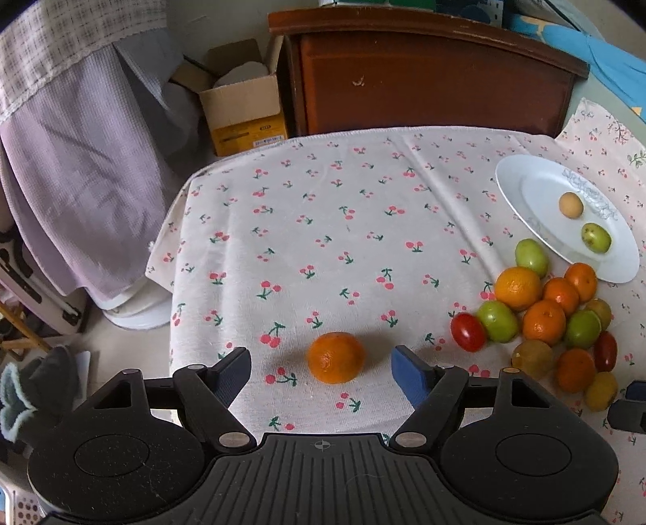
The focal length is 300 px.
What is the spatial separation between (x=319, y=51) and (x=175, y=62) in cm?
29.4

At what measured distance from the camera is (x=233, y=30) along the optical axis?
1.624 ft

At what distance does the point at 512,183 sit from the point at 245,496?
34.3cm

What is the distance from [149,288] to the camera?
19.84 inches

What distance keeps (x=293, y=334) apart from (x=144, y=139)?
1.187ft

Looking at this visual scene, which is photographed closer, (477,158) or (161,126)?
(477,158)

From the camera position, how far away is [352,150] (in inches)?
12.75

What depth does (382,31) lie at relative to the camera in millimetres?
246

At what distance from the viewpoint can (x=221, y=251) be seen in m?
0.235

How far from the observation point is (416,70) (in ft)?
0.950

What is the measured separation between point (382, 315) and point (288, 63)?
1.008 ft

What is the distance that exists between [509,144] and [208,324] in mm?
438

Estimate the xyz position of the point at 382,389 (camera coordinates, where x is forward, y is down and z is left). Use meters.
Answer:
(0.162, 0.063, -0.034)

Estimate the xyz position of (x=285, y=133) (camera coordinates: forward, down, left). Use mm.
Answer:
(469, -250, 66)

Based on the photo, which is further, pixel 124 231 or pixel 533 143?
pixel 124 231

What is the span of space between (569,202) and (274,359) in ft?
1.046

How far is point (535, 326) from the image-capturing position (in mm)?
157

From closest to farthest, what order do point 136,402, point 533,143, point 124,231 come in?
point 136,402 < point 533,143 < point 124,231

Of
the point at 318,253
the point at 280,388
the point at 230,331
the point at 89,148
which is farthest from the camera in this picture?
the point at 89,148

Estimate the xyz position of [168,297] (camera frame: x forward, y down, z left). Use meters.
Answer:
(0.536, 0.034, 0.305)

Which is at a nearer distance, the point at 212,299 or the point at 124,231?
the point at 212,299

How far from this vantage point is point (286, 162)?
31.4cm

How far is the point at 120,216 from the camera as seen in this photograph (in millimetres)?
392
